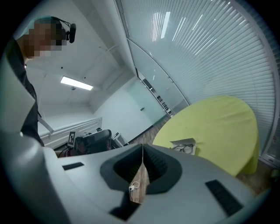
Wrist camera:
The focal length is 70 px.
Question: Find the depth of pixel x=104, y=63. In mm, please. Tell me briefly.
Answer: Along the camera's viewing axis, pixel x=104, y=63 is 2232 millimeters out.

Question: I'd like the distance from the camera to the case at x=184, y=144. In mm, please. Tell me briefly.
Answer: The z-distance from the camera to the case at x=184, y=144 is 321 millimeters.

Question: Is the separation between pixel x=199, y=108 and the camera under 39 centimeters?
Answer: No.

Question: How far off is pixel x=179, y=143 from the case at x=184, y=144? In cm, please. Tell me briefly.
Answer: Taking depth into account, the case at x=184, y=144 and pixel x=179, y=143 are 4 centimeters apart.

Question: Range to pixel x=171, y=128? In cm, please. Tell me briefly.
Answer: Pixel x=171, y=128 appears at a camera distance of 61 centimeters.

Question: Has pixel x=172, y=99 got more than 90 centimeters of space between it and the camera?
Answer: Yes.

